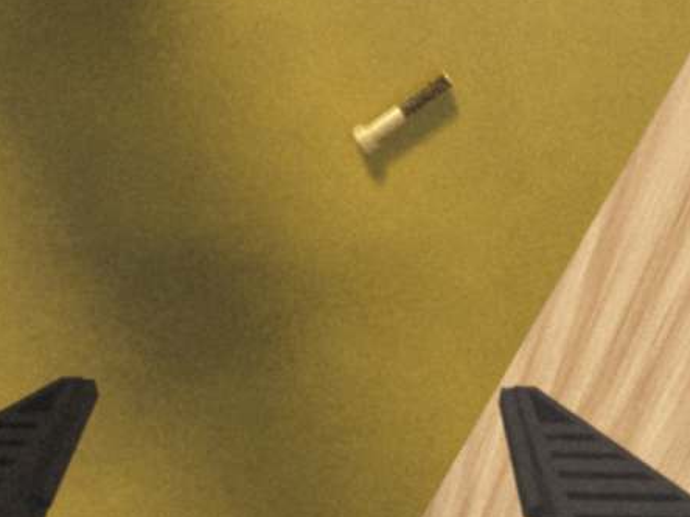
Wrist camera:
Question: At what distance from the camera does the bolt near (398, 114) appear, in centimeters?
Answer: 16.8 centimeters

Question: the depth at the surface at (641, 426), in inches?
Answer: 9.1 inches

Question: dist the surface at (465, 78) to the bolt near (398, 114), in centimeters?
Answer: 2.0 centimeters

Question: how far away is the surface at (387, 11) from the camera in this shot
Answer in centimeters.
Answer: 16.2 centimeters

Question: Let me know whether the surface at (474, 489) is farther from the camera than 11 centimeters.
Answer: yes

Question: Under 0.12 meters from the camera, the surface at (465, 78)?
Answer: no

